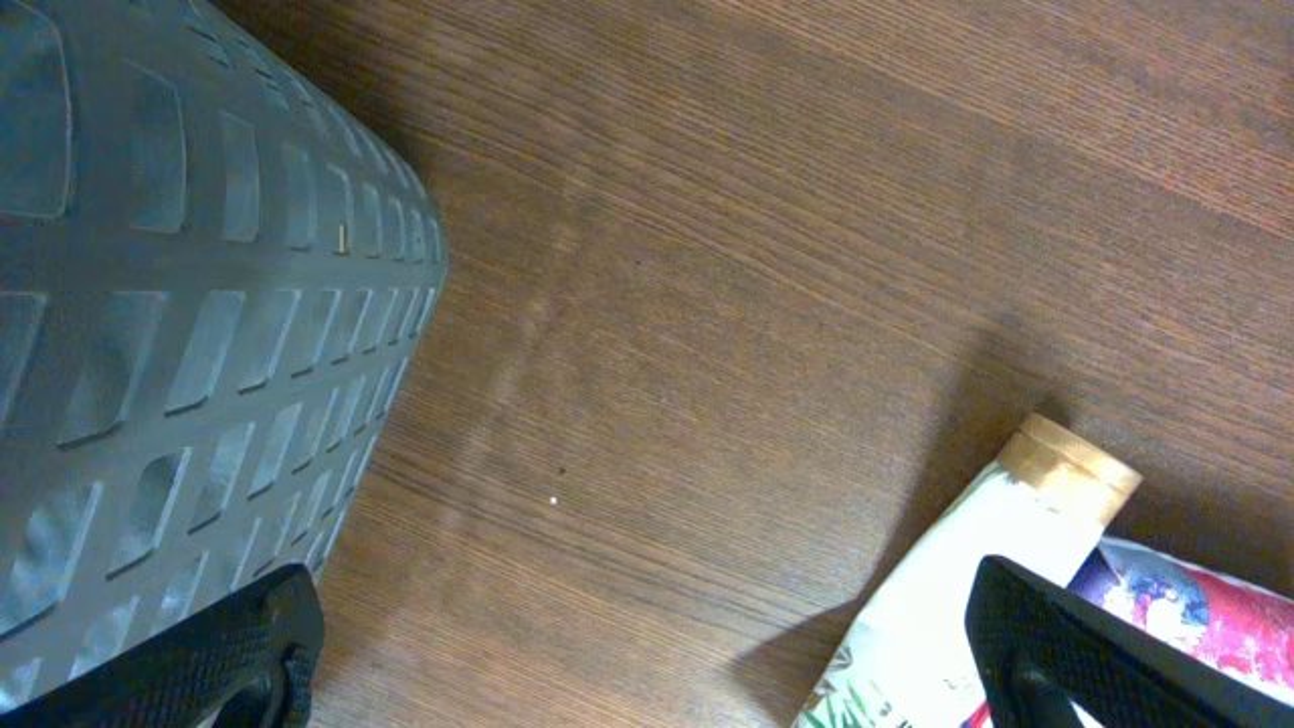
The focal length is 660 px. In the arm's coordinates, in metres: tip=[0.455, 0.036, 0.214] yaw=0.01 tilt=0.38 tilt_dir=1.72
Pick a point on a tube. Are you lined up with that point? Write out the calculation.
Tube: at (1032, 514)
Going straight down, the gripper lands at: (673, 400)
Gap right in the picture: about 0.149 m
Gap up in the picture: about -0.040 m
Picture right, in the arm's axes = (cos(yaw), sin(yaw)) = (cos(0.01), sin(0.01)) = (1.000, 0.010)
Picture up, in the arm's axes = (-sin(yaw), cos(yaw)) = (-0.010, 1.000)
Move = gap right * picture right + gap up * picture up = 0.149 * (1.000, 0.010) + (-0.040) * (-0.010, 1.000) = (0.149, -0.039) m
Goal = tip + move = (0.455, 0.036) + (0.149, -0.039) = (0.604, -0.003) m
Distance to move = sqrt(0.149^2 + (-0.039)^2) = 0.154 m
Lined up (within 0.02 m)? 0.154 >= 0.02, so no
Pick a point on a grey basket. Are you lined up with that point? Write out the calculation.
Grey basket: at (223, 253)
Going straight down, the gripper lands at: (673, 400)
Gap right in the picture: about -0.082 m
Gap up in the picture: about 0.052 m
Picture right, in the arm's axes = (cos(yaw), sin(yaw)) = (cos(0.01), sin(0.01)) = (1.000, 0.010)
Picture up, in the arm's axes = (-sin(yaw), cos(yaw)) = (-0.010, 1.000)
Move = gap right * picture right + gap up * picture up = -0.082 * (1.000, 0.010) + 0.052 * (-0.010, 1.000) = (-0.083, 0.051) m
Goal = tip + move = (0.455, 0.036) + (-0.083, 0.051) = (0.372, 0.087) m
Distance to move = sqrt((-0.083)^2 + 0.051^2) = 0.097 m
Lined up (within 0.02 m)? 0.097 >= 0.02, so no
